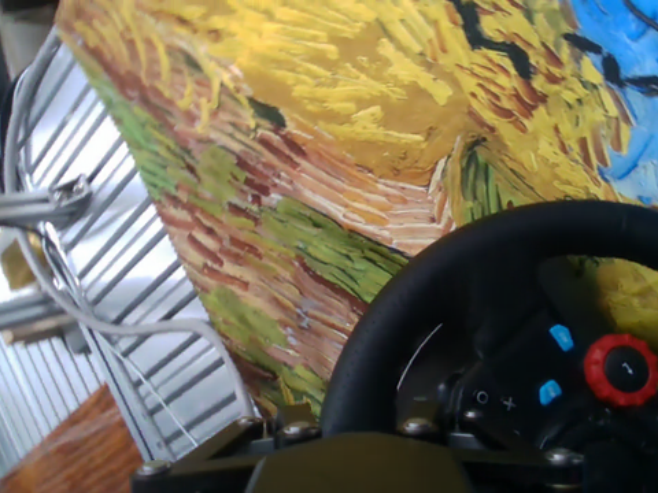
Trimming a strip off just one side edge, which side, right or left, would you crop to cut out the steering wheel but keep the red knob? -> Left
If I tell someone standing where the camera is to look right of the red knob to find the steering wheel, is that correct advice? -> No
